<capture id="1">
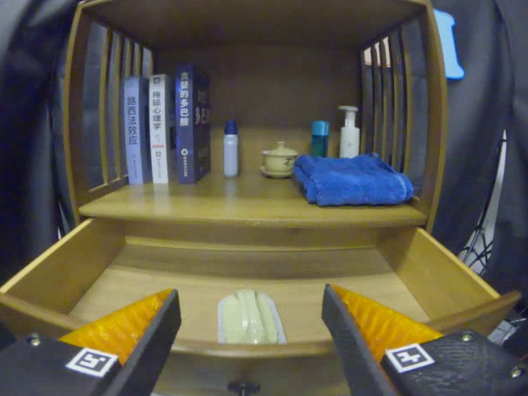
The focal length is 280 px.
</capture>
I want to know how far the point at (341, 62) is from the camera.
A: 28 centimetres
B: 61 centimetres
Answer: B
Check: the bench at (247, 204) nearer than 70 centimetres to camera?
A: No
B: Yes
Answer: B
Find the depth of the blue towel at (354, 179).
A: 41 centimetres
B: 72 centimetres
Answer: A
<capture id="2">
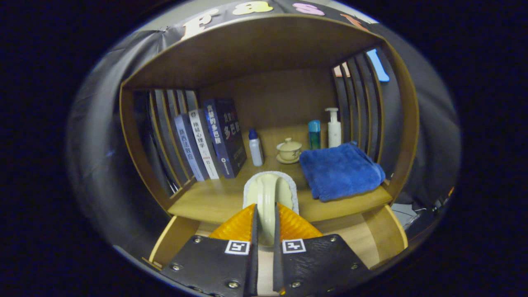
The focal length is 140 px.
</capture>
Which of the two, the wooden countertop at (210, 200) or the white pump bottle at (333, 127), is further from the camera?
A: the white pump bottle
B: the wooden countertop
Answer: A
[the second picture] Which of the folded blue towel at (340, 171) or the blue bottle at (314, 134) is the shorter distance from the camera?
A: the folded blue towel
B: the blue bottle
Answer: A
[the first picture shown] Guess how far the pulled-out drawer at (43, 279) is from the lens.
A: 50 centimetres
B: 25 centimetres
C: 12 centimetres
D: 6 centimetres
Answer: B
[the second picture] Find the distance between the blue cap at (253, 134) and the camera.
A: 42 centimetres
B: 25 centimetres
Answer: A
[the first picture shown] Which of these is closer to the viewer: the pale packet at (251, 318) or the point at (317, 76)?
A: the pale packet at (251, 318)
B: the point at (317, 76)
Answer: A
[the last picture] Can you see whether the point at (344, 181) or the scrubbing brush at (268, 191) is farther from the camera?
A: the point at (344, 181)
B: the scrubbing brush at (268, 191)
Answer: A
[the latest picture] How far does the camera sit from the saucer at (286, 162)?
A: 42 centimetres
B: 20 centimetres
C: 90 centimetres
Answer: A
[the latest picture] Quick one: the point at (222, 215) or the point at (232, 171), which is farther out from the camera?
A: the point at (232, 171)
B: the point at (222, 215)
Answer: A
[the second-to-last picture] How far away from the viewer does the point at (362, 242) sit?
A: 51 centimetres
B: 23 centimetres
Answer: A
